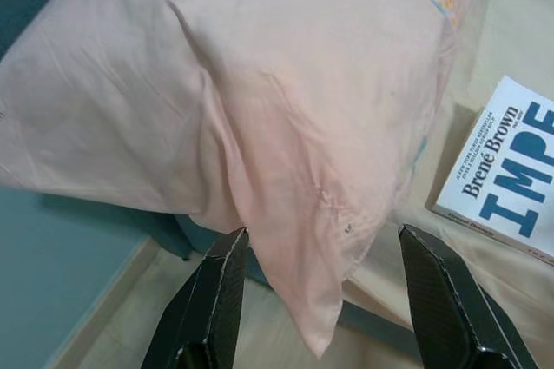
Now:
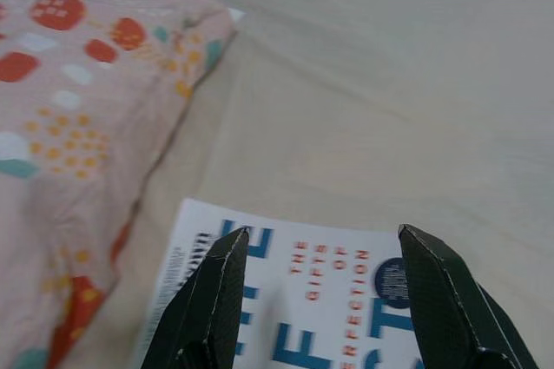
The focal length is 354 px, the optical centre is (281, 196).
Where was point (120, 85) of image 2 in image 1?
out of view
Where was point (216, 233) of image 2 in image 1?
[525, 111]
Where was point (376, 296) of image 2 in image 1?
out of view
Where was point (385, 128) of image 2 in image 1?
out of view
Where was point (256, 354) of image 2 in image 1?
out of view
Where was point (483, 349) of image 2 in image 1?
on the gripper
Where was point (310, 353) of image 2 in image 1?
out of view
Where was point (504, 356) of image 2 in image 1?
on the gripper
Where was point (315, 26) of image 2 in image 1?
out of view
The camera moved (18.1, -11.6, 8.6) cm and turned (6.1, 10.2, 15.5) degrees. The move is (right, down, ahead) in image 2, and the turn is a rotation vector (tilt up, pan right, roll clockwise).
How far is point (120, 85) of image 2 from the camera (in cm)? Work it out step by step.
In image 1: out of view, so can't triangulate
Estimated depth: about 28.4 cm
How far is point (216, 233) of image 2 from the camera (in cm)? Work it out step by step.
In image 1: (525, 111)
Lens distortion: small
With the camera's turn undone = (525, 111) rotated by (-6.1, -10.2, -15.5) degrees = (415, 109)
Parallax in x = 415 - 216 = 199 px
Pixels from centre = 415 - 281 = 134 px
Depth = (focal length * move right - pixels from centre * move ahead) / parallax = (354 * 18.1 - 134 * 8.6) / 199 = (6407.4 - 1152.4) / 199 = 5255 / 199 = 26.4 cm
